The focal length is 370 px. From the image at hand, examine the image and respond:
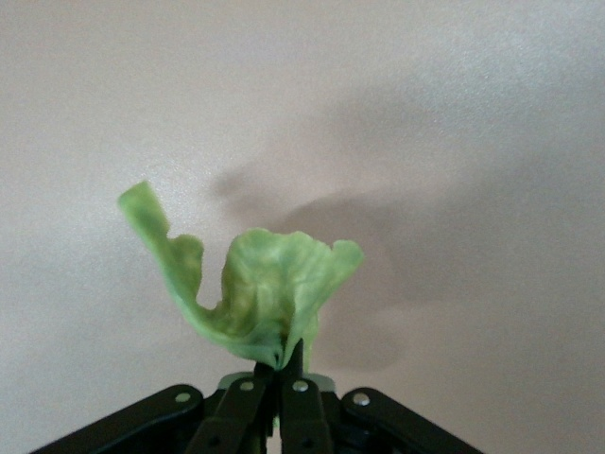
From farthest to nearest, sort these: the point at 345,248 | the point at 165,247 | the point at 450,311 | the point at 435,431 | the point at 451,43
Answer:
the point at 450,311
the point at 451,43
the point at 345,248
the point at 165,247
the point at 435,431

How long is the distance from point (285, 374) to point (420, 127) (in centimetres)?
13.9

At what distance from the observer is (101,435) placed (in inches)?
3.73

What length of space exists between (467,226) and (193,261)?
145 mm

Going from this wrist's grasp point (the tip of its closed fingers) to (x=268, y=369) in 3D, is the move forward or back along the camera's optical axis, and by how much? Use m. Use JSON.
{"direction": "back", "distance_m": 0.030}

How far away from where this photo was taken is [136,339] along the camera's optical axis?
0.22 meters

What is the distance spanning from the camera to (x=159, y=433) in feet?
0.33

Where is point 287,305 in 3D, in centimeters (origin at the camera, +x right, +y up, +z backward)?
(-0.7, -2.9, -14.3)

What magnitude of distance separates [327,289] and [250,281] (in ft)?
0.11

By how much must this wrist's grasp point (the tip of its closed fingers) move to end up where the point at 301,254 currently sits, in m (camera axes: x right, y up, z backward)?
(0.009, 0.053, 0.016)

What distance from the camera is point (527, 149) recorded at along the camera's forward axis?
192mm

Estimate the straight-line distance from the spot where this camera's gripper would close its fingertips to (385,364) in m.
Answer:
0.08

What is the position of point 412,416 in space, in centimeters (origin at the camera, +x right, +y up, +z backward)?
(3.0, -5.3, -10.4)

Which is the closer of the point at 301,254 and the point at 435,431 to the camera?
the point at 435,431

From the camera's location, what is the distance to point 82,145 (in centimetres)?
19.6

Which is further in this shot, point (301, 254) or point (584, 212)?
point (584, 212)

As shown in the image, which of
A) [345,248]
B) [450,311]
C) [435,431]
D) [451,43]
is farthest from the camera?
[450,311]

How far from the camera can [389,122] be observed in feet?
0.63

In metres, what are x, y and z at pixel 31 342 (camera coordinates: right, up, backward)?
(-0.164, -0.067, -0.218)

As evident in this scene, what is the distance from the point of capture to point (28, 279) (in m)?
0.21

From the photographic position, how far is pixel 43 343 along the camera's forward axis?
0.715 feet

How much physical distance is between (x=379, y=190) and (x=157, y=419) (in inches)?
5.75

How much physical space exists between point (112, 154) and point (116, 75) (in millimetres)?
41

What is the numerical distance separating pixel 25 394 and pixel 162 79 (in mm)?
207

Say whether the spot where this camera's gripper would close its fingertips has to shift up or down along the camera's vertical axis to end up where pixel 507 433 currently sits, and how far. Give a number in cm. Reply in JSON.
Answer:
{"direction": "down", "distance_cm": 6.2}

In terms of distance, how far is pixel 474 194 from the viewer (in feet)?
0.65

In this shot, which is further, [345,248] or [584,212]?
[584,212]
